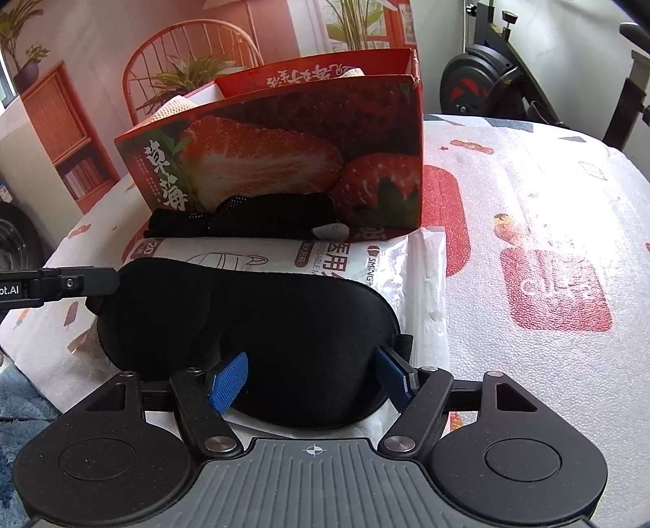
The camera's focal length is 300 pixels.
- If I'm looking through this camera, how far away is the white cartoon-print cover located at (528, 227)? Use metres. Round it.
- 0.22 m
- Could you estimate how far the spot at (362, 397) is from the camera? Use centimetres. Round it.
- 13 cm
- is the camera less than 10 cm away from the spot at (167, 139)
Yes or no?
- No
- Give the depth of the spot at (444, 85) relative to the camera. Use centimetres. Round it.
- 101 cm
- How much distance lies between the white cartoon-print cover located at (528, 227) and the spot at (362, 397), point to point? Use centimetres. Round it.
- 22 cm
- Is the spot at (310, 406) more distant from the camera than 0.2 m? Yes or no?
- No
